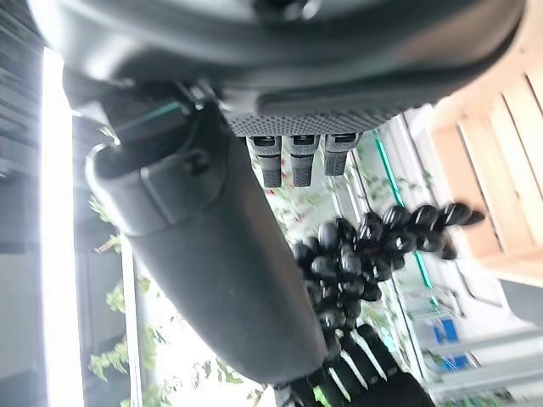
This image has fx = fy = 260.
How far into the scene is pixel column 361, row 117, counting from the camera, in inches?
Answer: It's about 2.9 inches away.
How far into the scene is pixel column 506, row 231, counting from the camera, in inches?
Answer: It's about 20.8 inches away.
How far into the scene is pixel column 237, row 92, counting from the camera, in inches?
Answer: It's about 2.1 inches away.
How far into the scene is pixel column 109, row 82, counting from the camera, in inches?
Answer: It's about 1.9 inches away.
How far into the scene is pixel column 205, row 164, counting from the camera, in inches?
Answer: It's about 2.1 inches away.
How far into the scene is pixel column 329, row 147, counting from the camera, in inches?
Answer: It's about 5.6 inches away.
